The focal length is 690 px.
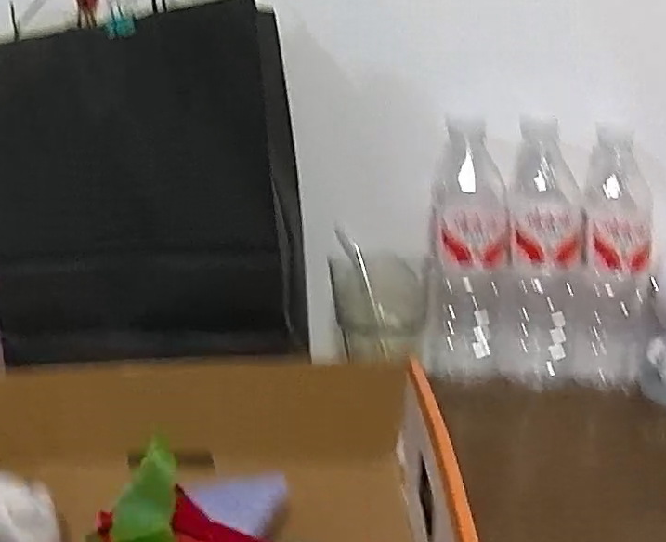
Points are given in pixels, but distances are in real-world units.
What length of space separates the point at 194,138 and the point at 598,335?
37.1 cm

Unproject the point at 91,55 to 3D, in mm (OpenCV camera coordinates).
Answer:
(-186, -184, 523)

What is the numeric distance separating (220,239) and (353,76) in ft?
0.657

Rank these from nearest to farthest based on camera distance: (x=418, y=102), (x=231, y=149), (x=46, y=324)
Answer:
(x=231, y=149)
(x=46, y=324)
(x=418, y=102)

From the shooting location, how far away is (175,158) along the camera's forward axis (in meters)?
0.518

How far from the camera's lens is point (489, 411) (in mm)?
536

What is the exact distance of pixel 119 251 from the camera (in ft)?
1.761

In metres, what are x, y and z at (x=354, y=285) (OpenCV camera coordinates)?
(0.019, 0.013, 0.606)

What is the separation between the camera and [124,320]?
1.791 feet

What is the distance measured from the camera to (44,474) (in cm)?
43.1

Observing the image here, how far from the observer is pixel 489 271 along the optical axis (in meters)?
0.561

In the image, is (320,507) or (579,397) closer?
(320,507)

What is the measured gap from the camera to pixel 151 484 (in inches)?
4.92

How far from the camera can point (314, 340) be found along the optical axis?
64.7cm

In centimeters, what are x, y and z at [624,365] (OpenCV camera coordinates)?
(26.5, 7.1, 57.9)

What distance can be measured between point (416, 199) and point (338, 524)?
12.83 inches

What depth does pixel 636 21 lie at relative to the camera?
1.818ft

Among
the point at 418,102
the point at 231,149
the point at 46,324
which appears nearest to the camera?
the point at 231,149

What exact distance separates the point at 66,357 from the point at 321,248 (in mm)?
248

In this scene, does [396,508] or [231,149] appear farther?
[231,149]

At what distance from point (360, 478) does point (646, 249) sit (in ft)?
1.027

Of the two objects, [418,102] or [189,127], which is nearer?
[189,127]

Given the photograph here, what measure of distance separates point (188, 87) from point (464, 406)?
32.9cm
